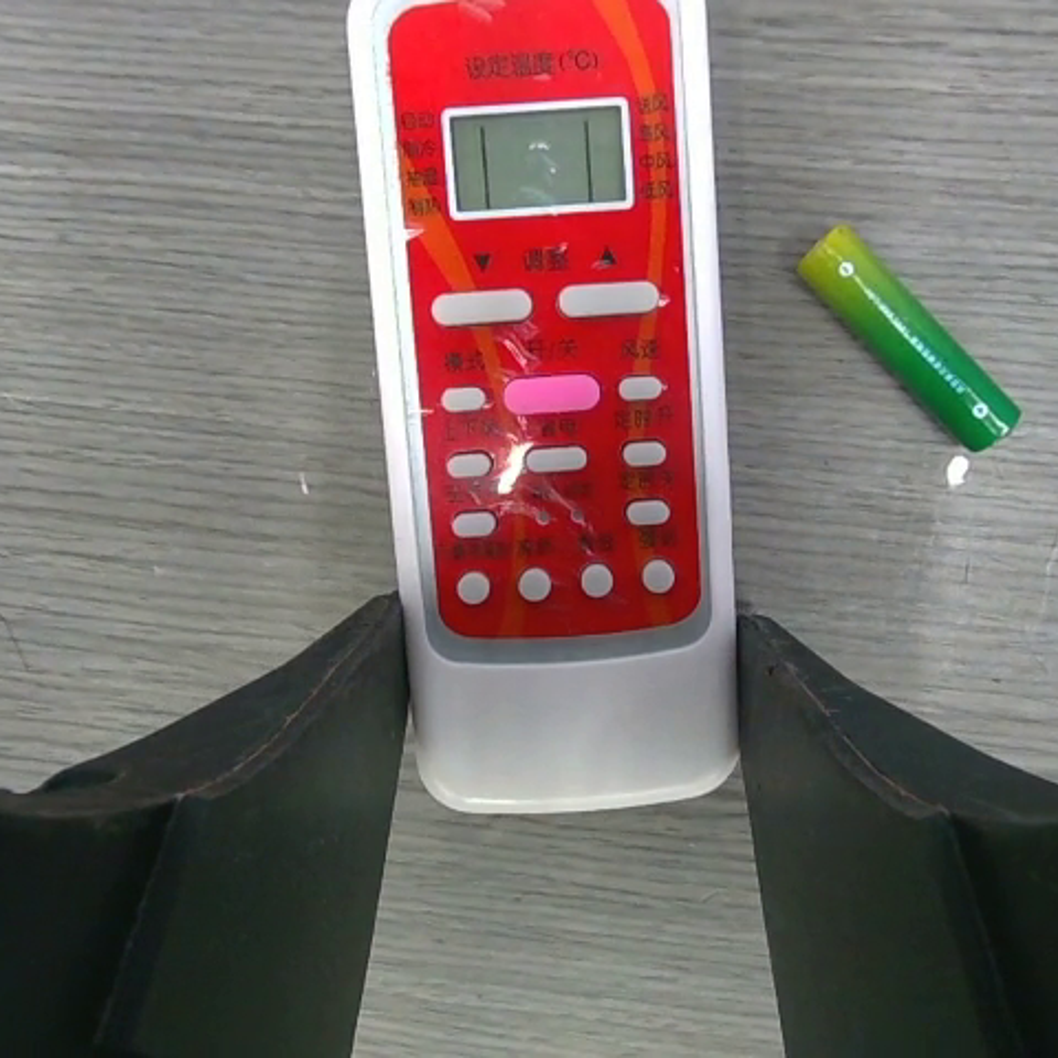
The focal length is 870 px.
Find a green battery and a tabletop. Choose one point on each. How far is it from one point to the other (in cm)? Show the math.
Green battery: pixel (909, 338), depth ≈ 13.5 cm
Tabletop: pixel (102, 331), depth ≈ 15.2 cm
Offset across the image ≈ 13.7 cm
Depth offset = 15.2 - 13.5 = 1.7 cm
Distance = √(offset across the image² + depth offset²) = √(13.7² + 1.7²) = 13.8 cm
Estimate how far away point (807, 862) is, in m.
0.10
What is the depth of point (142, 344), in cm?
15.2
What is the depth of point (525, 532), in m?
0.13
